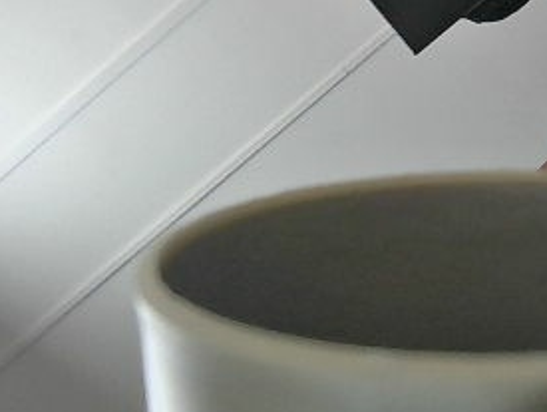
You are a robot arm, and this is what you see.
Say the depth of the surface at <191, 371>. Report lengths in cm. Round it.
9 cm

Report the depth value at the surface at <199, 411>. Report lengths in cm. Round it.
9 cm

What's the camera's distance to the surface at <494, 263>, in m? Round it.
0.15 m

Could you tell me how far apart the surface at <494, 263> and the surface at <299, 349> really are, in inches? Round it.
3 in

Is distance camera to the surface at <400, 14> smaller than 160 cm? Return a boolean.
true

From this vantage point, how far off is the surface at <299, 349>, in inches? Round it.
3 in

